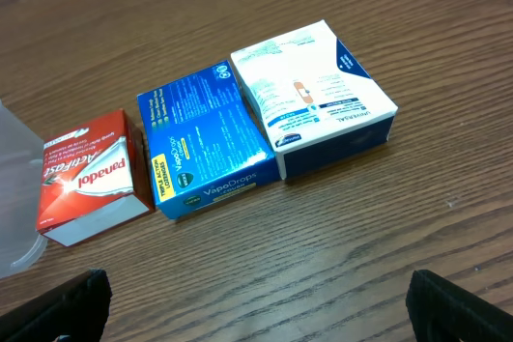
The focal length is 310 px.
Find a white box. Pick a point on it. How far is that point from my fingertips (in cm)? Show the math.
Where the fingertips would meet: at (253, 287), depth ~ 9.5 cm
White box: at (315, 97), depth ~ 20.4 cm
Forward = object depth - fingertip depth = 20.4 - 9.5 = 10.9 cm
Right of the fingertips ~ 4.0 cm
Down from the fingertips ~ -8.4 cm
Straight-line distance = sqrt(forward**2 + right**2 + down**2) = sqrt(10.9**2 + 4.0**2 + (-8.4)**2) = 14.3 cm
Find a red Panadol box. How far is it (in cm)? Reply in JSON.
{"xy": [88, 179], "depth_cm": 22.1}
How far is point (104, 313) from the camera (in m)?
0.094
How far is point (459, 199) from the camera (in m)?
0.190
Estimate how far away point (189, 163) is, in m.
0.210
